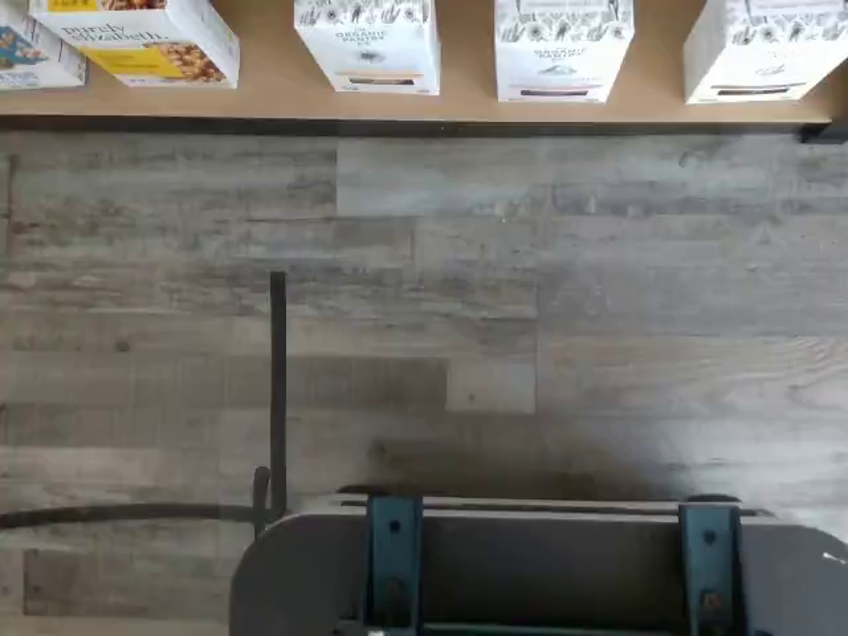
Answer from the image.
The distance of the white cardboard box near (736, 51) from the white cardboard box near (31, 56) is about 0.705 m.
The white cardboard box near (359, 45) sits 0.768 m from the camera.
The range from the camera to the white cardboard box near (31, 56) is 0.844 m.
